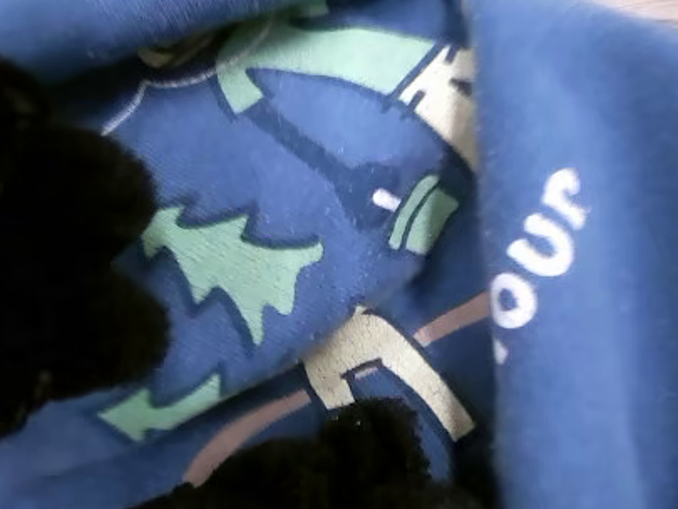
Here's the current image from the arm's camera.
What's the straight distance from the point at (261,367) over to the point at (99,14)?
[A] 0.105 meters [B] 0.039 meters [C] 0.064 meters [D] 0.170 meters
C
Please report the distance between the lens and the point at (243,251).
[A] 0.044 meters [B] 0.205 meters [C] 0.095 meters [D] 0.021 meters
C
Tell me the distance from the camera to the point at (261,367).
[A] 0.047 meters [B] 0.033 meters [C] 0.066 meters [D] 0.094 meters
D
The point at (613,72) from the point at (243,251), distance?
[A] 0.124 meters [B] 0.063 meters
B
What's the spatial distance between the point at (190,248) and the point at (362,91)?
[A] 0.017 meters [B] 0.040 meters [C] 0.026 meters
B
